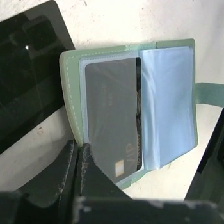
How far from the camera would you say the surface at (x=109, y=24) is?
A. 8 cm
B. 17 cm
B
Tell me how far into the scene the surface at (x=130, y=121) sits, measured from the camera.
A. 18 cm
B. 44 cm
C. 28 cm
A
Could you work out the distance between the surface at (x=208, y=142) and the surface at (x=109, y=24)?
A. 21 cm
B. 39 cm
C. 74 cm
A
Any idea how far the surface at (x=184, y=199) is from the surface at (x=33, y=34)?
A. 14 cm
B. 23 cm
B
